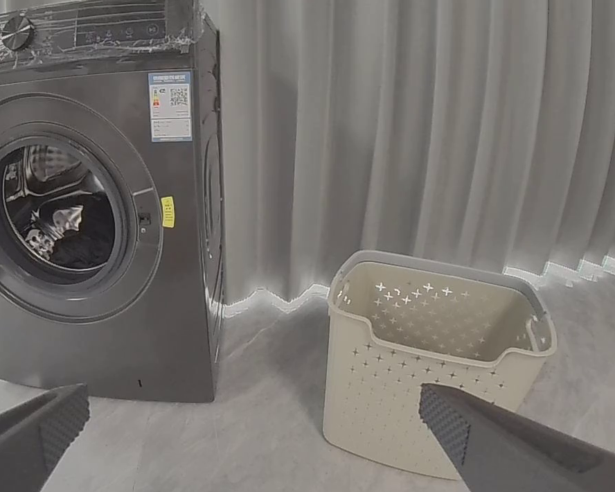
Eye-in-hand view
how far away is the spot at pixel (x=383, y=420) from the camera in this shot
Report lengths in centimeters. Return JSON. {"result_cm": 62.7}
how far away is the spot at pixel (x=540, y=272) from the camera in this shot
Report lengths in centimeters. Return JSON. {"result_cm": 136.9}
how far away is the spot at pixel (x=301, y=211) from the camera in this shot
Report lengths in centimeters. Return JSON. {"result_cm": 106.4}
